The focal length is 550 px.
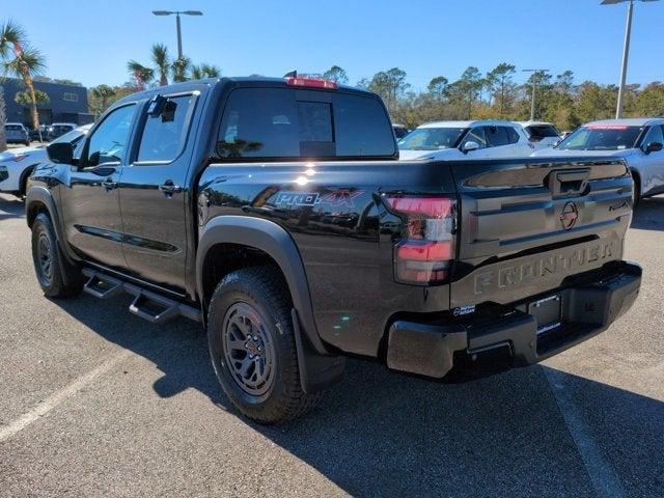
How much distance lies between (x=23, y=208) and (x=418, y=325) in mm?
12449

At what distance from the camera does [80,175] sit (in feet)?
15.1

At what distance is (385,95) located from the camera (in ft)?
259

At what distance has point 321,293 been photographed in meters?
2.59

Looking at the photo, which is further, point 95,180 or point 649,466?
point 95,180

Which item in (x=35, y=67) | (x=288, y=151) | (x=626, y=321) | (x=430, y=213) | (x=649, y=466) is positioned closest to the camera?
(x=430, y=213)

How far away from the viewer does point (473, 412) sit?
126 inches

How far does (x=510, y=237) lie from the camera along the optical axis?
244 cm

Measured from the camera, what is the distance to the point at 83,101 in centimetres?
6525

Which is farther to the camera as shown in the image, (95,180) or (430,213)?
(95,180)

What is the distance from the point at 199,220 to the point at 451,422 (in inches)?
74.3

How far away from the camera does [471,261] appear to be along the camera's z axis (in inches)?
90.7

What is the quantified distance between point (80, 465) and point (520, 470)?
217cm

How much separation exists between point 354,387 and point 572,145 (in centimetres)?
893

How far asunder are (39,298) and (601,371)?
5.19 m

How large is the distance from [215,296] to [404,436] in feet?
4.35

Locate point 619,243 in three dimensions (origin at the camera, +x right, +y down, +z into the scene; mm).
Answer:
(1709, -34, 3246)

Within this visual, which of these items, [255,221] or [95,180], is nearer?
[255,221]

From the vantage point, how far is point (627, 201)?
3199 millimetres

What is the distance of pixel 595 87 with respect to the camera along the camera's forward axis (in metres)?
54.8

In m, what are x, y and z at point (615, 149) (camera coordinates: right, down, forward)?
(5.25, -1.83, 10.12)

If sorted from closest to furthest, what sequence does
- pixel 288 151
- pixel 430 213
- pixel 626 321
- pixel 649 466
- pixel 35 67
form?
pixel 430 213 → pixel 649 466 → pixel 288 151 → pixel 626 321 → pixel 35 67

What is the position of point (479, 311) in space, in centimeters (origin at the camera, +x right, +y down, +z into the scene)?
(66, 28, 244)
